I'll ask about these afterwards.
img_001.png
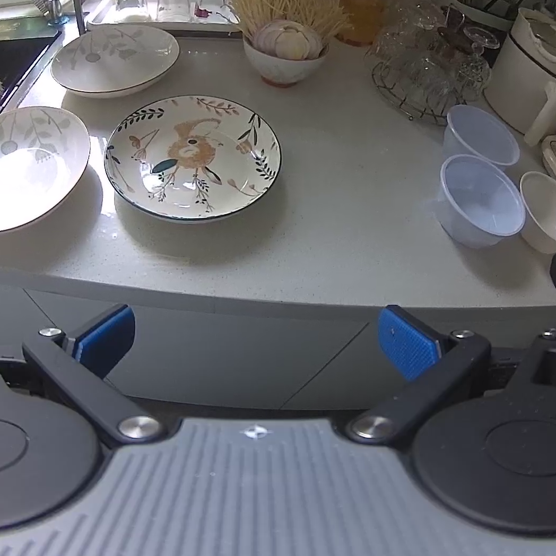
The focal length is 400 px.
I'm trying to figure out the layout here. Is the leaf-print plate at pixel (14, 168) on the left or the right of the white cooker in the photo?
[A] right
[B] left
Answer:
[B]
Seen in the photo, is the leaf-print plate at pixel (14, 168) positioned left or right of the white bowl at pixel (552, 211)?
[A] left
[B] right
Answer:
[A]
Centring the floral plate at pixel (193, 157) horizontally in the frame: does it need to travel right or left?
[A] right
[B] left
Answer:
[A]
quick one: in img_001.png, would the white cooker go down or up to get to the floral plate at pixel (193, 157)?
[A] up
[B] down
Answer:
[B]
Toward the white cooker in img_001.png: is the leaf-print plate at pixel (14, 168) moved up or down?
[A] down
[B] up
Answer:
[B]
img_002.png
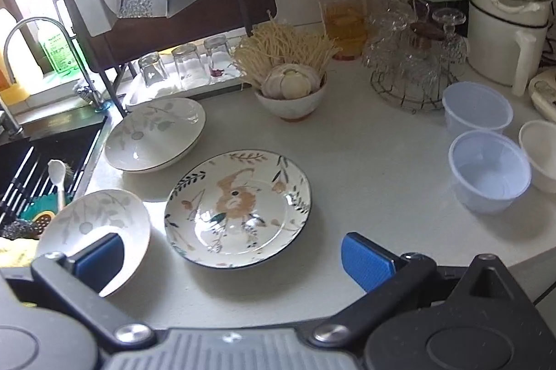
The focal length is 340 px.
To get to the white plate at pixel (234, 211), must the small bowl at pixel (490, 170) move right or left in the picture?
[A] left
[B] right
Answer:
[A]
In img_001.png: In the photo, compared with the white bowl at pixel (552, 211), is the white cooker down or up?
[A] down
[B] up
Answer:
[B]
